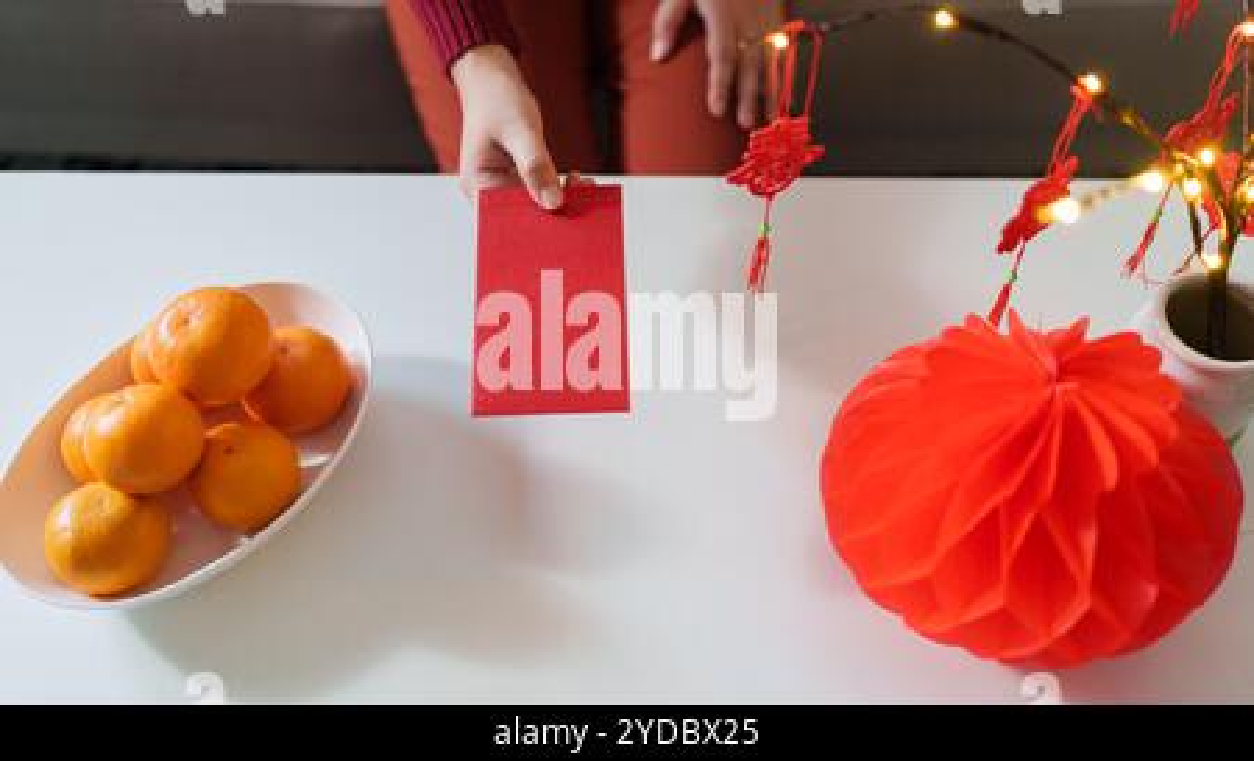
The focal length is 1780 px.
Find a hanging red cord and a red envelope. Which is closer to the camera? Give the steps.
Hanging red cord: at (781, 140), depth ≈ 92.1 cm
Red envelope: at (550, 305), depth ≈ 106.3 cm
Compare the depths: 92.1 < 106.3
Answer: hanging red cord
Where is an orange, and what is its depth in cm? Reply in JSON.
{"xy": [107, 539], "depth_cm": 93.0}
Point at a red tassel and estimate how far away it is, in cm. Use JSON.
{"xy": [1007, 291], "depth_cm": 92.3}
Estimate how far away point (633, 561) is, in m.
0.997
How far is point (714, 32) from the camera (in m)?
1.240
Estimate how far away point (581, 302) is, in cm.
106.9
